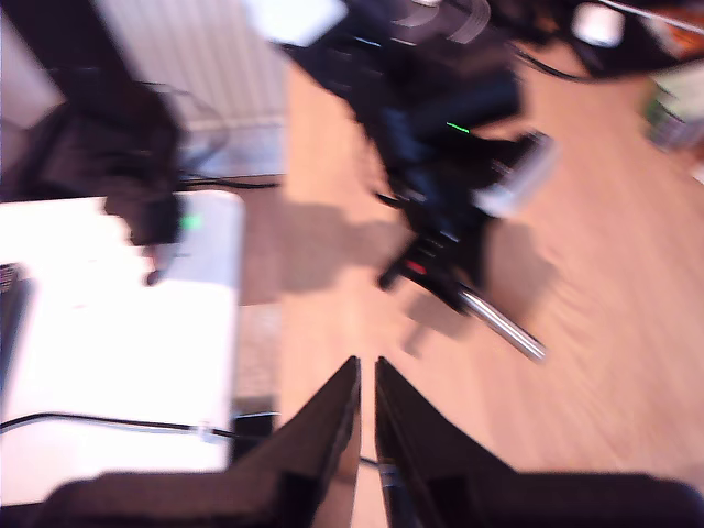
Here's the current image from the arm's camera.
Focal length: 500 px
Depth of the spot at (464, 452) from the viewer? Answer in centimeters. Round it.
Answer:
~8 cm
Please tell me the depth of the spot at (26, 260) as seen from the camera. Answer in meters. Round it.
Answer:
~0.52 m
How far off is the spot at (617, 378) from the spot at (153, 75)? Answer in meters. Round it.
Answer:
~1.20 m
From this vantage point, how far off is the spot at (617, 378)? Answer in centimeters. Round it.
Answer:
~44 cm
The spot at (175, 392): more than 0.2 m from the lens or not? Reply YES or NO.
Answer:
YES
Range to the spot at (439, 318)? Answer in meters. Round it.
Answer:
~0.48 m
